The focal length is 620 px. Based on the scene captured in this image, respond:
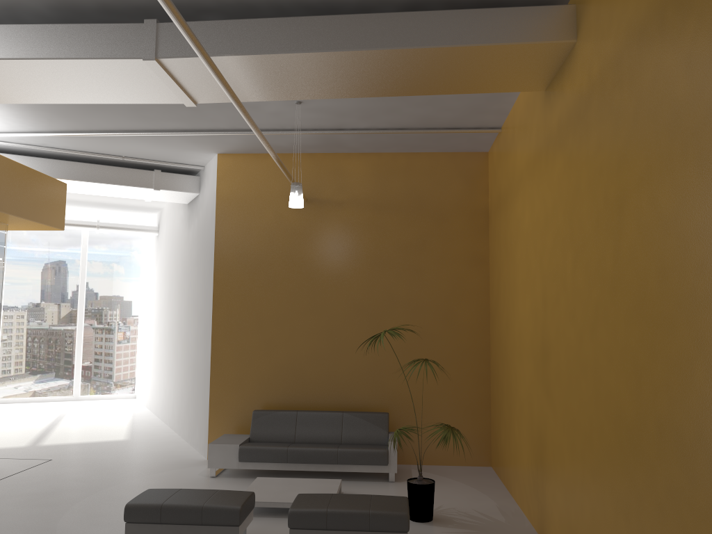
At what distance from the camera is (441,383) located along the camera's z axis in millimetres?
8763

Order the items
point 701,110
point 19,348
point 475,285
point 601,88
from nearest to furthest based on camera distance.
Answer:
point 701,110
point 601,88
point 475,285
point 19,348

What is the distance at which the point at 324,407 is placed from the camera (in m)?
8.83

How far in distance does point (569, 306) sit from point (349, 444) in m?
4.26

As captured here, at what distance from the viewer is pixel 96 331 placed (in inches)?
621

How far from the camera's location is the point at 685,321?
2.89 m

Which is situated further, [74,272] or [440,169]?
[74,272]

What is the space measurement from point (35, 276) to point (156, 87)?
11738 mm

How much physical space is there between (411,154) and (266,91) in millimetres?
3907

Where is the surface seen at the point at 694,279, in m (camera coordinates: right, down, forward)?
(1.54, 0.06, 2.81)

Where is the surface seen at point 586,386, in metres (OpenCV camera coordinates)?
(1.64, 0.85, 4.38)

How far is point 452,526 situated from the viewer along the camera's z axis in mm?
6004

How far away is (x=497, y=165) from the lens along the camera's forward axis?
8239 millimetres

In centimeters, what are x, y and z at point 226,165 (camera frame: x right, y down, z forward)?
(-195, -152, 927)

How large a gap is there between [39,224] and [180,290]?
320 centimetres

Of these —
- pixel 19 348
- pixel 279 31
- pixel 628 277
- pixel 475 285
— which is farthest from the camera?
pixel 19 348

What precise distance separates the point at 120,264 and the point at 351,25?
13.1 meters

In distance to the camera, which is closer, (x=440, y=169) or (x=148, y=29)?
(x=148, y=29)

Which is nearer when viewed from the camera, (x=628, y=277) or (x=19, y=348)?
(x=628, y=277)

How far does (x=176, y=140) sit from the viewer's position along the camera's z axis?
8662mm

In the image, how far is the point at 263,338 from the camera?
898cm

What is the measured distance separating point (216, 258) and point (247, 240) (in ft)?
1.74

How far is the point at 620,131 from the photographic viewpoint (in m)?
3.74
